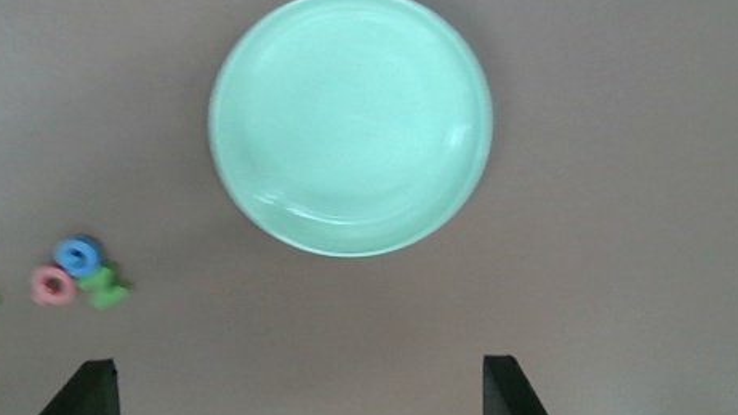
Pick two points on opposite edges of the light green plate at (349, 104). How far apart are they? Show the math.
True size ≈ 19.9 cm
Edges: (210, 122), (490, 122)
Size in pixels = 490 − 210 = 280 px
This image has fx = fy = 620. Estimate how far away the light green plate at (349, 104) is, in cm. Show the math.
Depth = focal length × true size / size in pixels = 620 × 19.9 / 280 = 44.1 cm
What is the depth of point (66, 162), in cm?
47.7
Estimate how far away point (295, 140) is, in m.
0.467
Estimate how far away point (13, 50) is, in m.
0.452
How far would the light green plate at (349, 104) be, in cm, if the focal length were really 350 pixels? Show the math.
Depth = focal length × true size / size in pixels = 350 × 19.9 / 280 = 24.9 cm
